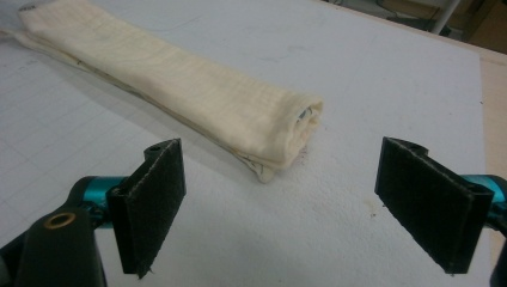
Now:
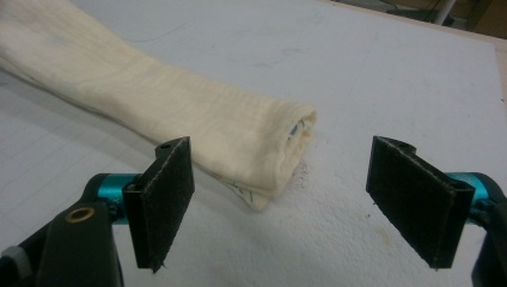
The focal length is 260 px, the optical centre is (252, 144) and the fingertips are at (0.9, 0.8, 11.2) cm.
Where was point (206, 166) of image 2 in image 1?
[225, 139]
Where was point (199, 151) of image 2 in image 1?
[219, 126]
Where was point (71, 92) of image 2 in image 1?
[111, 69]
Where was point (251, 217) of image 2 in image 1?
[258, 187]
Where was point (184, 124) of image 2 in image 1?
[207, 104]
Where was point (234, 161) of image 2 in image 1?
[249, 138]
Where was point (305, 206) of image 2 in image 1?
[305, 179]
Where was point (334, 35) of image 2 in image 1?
[335, 36]
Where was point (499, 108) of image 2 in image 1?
[478, 109]
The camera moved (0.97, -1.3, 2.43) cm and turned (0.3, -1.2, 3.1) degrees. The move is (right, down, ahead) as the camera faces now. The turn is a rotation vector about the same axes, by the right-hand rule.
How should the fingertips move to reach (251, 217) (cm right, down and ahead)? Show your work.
Match in image 1: (258, 187)
Lens distortion: small
With the camera's turn undone = (258, 187) rotated by (-0.3, 1.2, -3.1) degrees = (266, 188)
Disparity in y = 188 - 217 = -29 px
Pixels from centre = 188 - 144 = 44 px
Depth = (focal length * move down - pixels from centre * move ahead) / disparity = (260 * (-1.3) - 44 * 2.43) / (-29) = (-338 - 106.92) / (-29) = -444.92 / (-29) = 15.3 cm
Right of the camera = (x - centre x) * depth / focal length = (251 - 252) * 15.3 / 260 = -0.1 cm
Down from the camera = (y - centre y) * depth / focal length = (217 - 144) * 15.3 / 260 = 4.3 cm
From the fingertips = (right, down, depth) - fingertips = (-0.1, 4.3, 15.3) - (0.9, 0.8, 11.2) = (-1.0, 3.5, 4.1) cm
Between the fingers? no
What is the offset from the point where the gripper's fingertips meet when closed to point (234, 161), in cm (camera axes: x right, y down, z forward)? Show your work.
Match in image 1: (249, 138)
Lens distortion: small
With the camera's turn undone = (249, 138) rotated by (-0.3, 1.2, -3.1) degrees = (254, 139)
Disparity in y = 139 - 161 = -22 px
Pixels from centre = 139 - 144 = -5 px
Depth = (focal length * move down - pixels from centre * move ahead) / disparity = (260 * (-1.3) - (-5) * 2.43) / (-22) = (-338 - (-12.15)) / (-22) = -325.85 / (-22) = 14.8 cm
Right of the camera = (x - centre x) * depth / focal length = (234 - 252) * 14.8 / 260 = -1.0 cm
Down from the camera = (y - centre y) * depth / focal length = (161 - 144) * 14.8 / 260 = 1.0 cm
From the fingertips = (right, down, depth) - fingertips = (-1.0, 1.0, 14.8) - (0.9, 0.8, 11.2) = (-1.9, 0.2, 3.6) cm
Between the fingers? no
